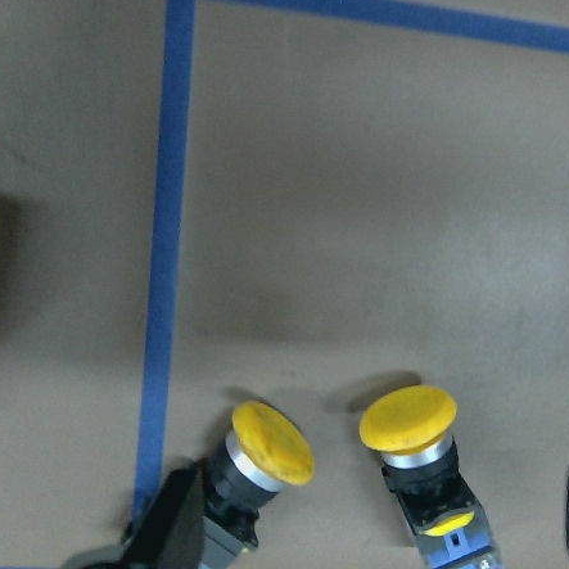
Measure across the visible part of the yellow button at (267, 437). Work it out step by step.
Real span ≈ 3.7 cm
Opposite edges: (237, 407), (309, 480)
Apparent span = sqrt((309 - 237)^2 + (480 - 407)^2) = 103 px
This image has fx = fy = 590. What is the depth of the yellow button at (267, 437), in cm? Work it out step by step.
Depth = focal length * real span / apparent span = 590 * 3.7 / 103 = 21.2 cm
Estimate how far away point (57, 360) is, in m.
0.22
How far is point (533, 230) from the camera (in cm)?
24.6
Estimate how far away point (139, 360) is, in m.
0.23
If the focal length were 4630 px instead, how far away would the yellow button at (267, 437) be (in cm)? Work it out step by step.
Depth = focal length * real span / apparent span = 4630 * 3.7 / 103 = 166.3 cm
